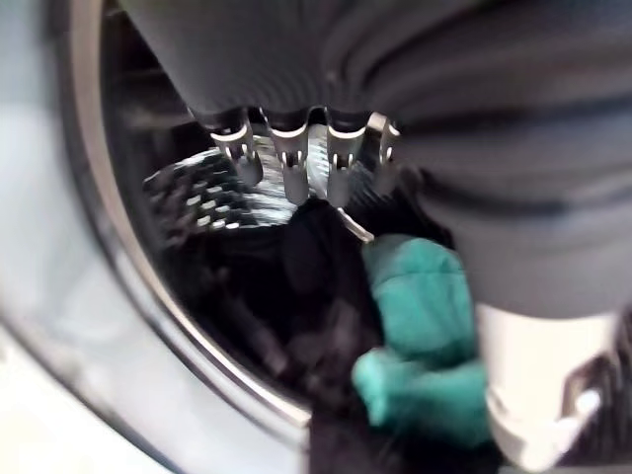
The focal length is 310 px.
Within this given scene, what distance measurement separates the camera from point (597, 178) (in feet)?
0.128

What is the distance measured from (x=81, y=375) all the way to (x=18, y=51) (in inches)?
4.90

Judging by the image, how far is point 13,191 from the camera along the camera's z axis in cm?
11.6

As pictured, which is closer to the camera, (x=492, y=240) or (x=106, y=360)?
(x=492, y=240)

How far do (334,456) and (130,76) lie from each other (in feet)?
0.550

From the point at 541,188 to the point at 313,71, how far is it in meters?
0.040

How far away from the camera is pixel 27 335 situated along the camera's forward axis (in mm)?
121

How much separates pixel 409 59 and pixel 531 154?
0.020 meters

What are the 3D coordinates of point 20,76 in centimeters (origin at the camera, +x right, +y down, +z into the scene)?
(-10.9, -6.4, 10.8)

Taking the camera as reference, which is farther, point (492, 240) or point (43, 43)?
point (43, 43)

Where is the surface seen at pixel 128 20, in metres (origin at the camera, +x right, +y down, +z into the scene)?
(-0.075, -0.091, 0.118)

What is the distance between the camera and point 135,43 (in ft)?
0.407

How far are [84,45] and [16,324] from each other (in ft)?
0.357

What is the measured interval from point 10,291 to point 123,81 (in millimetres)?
95

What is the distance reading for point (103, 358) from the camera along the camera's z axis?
16.9 cm

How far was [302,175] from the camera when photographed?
124 mm

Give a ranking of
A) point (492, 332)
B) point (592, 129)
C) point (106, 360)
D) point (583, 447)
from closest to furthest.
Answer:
point (592, 129) → point (492, 332) → point (583, 447) → point (106, 360)

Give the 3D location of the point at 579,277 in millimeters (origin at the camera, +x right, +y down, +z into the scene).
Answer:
(40, 4, 48)

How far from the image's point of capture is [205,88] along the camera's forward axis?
63mm

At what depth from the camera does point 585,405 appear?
0.061m

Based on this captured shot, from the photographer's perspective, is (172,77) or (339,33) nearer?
(339,33)

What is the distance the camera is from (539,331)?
0.183ft

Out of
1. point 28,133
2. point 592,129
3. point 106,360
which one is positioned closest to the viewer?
point 592,129
